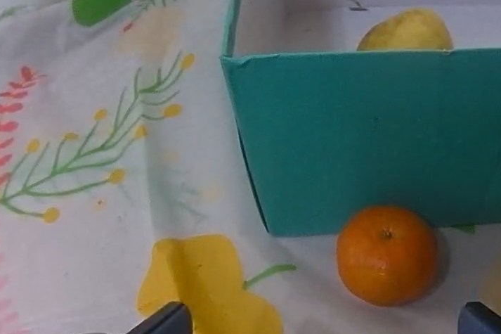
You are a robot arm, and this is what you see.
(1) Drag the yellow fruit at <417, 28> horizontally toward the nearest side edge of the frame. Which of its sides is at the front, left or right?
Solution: right
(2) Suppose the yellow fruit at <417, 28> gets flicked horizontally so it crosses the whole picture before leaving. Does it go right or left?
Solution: left
